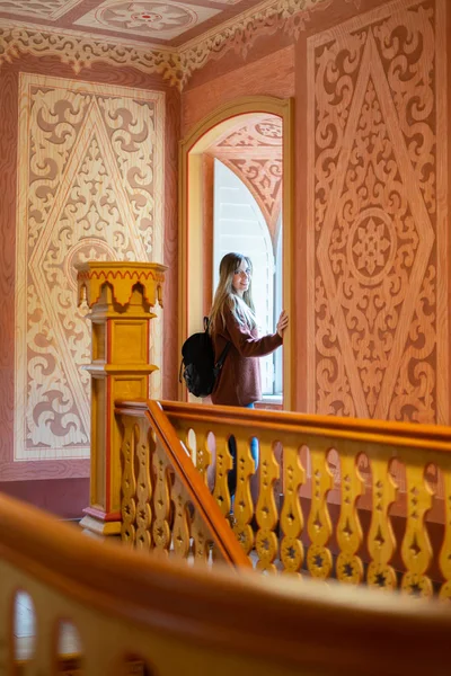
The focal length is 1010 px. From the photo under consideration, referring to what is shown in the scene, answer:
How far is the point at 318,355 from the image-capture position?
6.09 m

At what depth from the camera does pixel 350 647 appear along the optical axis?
76 cm

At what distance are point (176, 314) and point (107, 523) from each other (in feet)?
10.6

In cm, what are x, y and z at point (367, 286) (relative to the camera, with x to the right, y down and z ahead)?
(80, -29, 568)

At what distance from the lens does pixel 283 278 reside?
252 inches

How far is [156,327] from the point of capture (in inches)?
305

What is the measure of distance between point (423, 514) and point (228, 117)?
4.40 m

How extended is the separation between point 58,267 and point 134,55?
68.4 inches

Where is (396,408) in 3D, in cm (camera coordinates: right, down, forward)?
(92, 38, 541)

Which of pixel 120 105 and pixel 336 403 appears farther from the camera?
pixel 120 105

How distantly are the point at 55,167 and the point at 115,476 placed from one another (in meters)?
3.24

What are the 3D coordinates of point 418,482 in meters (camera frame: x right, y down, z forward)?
(0.64, 0.48, 3.36)

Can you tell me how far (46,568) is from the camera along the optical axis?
101 centimetres

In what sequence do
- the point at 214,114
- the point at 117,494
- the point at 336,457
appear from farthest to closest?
the point at 214,114
the point at 336,457
the point at 117,494

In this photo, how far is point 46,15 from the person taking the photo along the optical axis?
23.0 feet

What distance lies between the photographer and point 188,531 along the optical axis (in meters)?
4.27

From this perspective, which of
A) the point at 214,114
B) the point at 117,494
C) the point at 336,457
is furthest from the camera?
the point at 214,114

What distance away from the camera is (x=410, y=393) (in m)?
5.31

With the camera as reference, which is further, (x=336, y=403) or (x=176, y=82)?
(x=176, y=82)

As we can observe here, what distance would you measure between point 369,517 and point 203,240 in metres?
2.94

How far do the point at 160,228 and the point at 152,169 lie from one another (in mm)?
451

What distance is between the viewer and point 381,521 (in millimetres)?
3416
